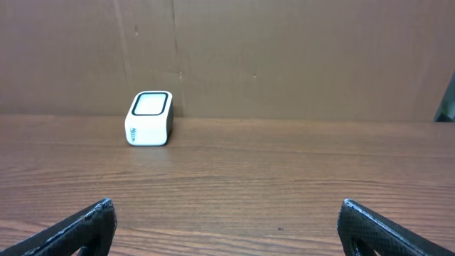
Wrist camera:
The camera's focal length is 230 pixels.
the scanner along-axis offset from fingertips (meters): 0.379
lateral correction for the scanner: left
